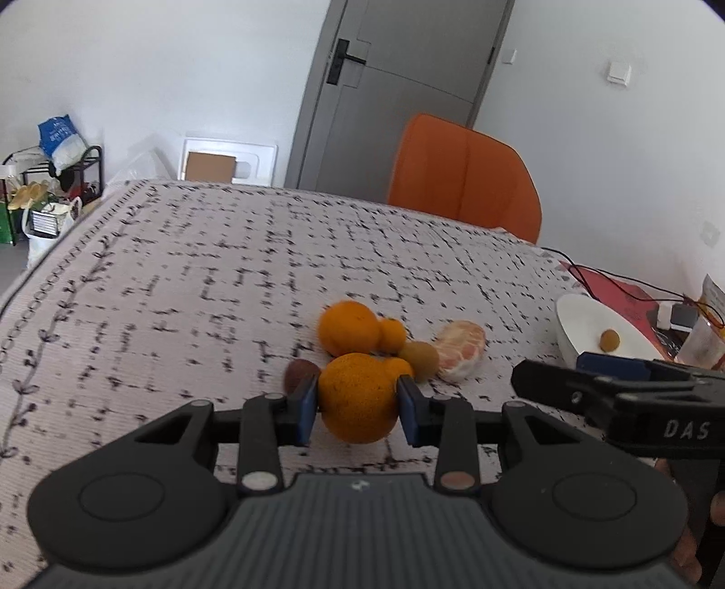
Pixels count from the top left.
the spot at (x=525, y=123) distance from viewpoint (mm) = 1190
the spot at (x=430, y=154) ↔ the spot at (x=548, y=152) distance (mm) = 765
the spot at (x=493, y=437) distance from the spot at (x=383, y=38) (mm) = 1695
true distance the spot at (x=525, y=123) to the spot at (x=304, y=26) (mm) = 1074
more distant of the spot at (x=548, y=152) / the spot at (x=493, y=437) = spot at (x=548, y=152)
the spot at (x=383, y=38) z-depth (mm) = 1211
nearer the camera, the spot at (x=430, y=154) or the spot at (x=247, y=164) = spot at (x=430, y=154)
